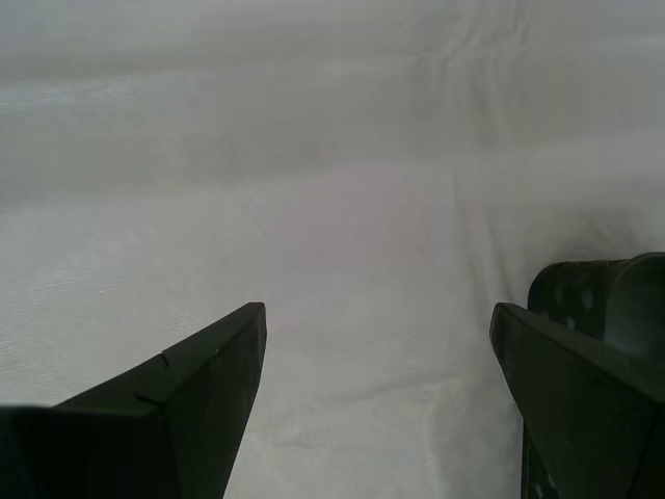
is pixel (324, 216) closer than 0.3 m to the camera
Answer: Yes
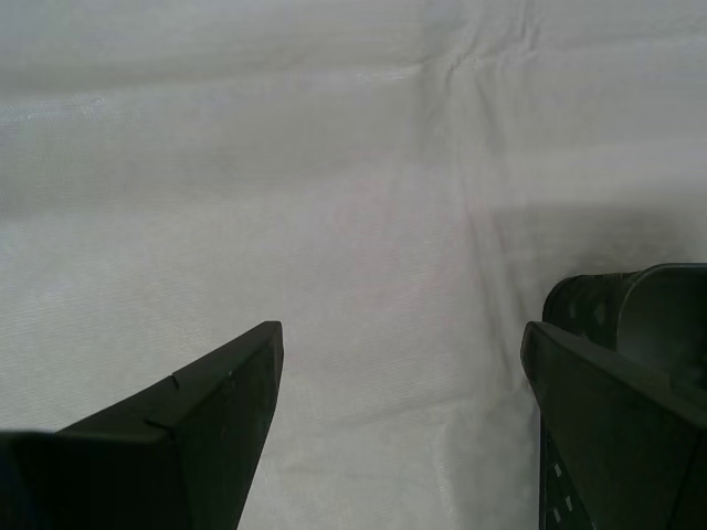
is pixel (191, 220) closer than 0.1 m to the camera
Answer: No
